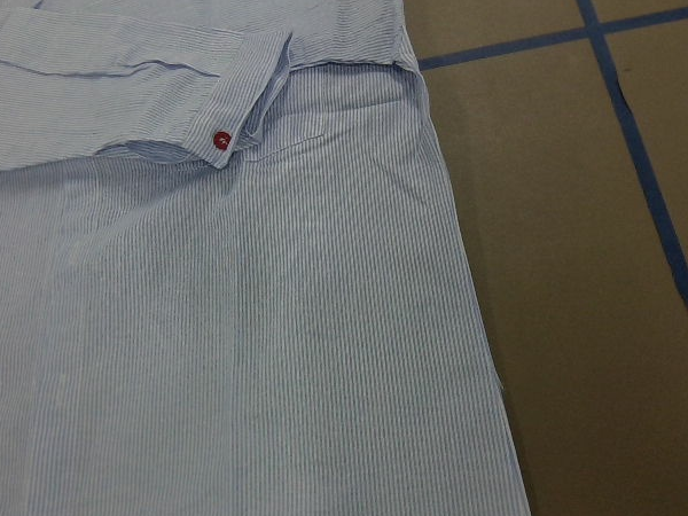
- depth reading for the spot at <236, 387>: 321 millimetres.
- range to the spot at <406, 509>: 284 millimetres.
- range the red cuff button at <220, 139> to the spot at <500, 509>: 289 millimetres.
